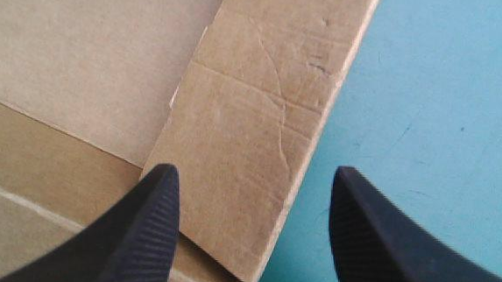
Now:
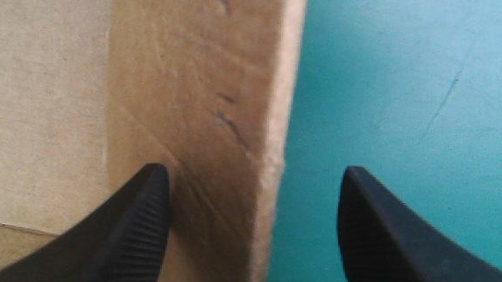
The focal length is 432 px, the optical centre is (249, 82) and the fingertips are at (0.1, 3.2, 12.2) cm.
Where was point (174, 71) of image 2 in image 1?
[274, 48]
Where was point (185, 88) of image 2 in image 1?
[282, 55]
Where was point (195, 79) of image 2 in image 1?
[293, 50]
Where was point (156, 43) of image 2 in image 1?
[259, 35]
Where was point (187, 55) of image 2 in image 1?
[288, 41]
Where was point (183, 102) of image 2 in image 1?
[278, 61]
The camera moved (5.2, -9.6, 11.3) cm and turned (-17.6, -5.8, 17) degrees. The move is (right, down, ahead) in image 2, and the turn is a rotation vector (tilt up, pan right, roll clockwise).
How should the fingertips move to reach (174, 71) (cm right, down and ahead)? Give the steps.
In image 1: (274, 48)
Lens distortion: small
With the camera's turn undone = (274, 48) rotated by (17.6, 5.8, -17) degrees = (289, -106)
Disparity in y = -106 - 71 = -177 px
Pixels from centre = -106 - 82 = -188 px
Depth = (focal length · move down - pixels from centre · move ahead) / disparity = (432 · (-9.6) - (-188) · 11.3) / (-177) = (-4147.2 - (-2124.4)) / (-177) = -2022.8 / (-177) = 11.4 cm
Right of the camera = (x - centre x) · depth / focal length = (174 - 249) · 11.4 / 432 = -2.0 cm
Down from the camera = (y - centre y) · depth / focal length = (71 - 82) · 11.4 / 432 = -0.3 cm
Offset = (right, down, depth) - fingertips = (-2.0, -0.3, 11.4) - (0.1, 3.2, 12.2) = (-2.1, -3.5, -0.8) cm
If I closed now, would that point be between the fingertips? no
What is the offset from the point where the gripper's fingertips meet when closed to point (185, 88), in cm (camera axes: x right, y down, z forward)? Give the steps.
In image 1: (282, 55)
Lens distortion: small
With the camera's turn undone = (282, 55) rotated by (17.6, 5.8, -17) degrees = (299, -101)
Disparity in y = -101 - 88 = -189 px
Pixels from centre = -101 - 82 = -183 px
Depth = (focal length · move down - pixels from centre · move ahead) / disparity = (432 · (-9.6) - (-183) · 11.3) / (-189) = (-4147.2 - (-2067.9)) / (-189) = -2079.3 / (-189) = 11.0 cm
Right of the camera = (x - centre x) · depth / focal length = (185 - 249) · 11.0 / 432 = -1.6 cm
Down from the camera = (y - centre y) · depth / focal length = (88 - 82) · 11.0 / 432 = 0.2 cm
Offset = (right, down, depth) - fingertips = (-1.6, 0.2, 11.0) - (0.1, 3.2, 12.2) = (-1.7, -3.0, -1.2) cm
If I closed now, would that point be between the fingertips? no
